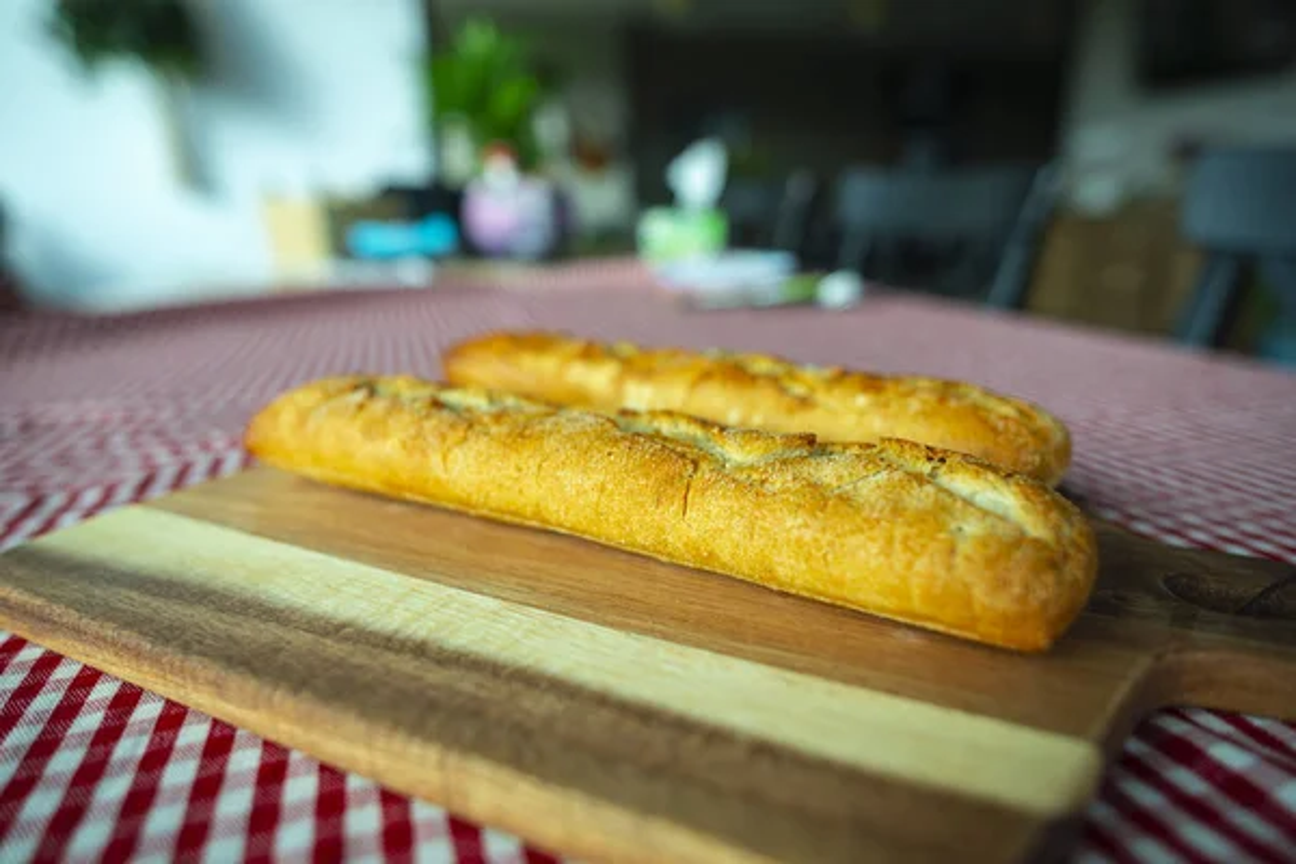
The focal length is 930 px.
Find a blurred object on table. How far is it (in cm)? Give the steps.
Location: (690, 208)
Edge pixels: (664, 262), (716, 139)
Apparent size = sqrt((716 - 664)^2 + (262 - 139)^2) = 134 px
Physical size: about 25.6 cm
Depth = focal length * physical size / apparent size = 930 * 25.6 / 134 = 177.7 cm
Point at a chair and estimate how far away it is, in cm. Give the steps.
Location: (949, 225)
Edge pixels: (839, 221), (1042, 232)
Apparent size = sqrt((1042 - 839)^2 + (232 - 221)^2) = 203 px
Physical size: about 37.0 cm
Depth = focal length * physical size / apparent size = 930 * 37.0 / 203 = 169.5 cm
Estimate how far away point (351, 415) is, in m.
0.751
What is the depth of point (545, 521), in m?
0.679
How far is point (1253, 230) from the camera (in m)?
1.196
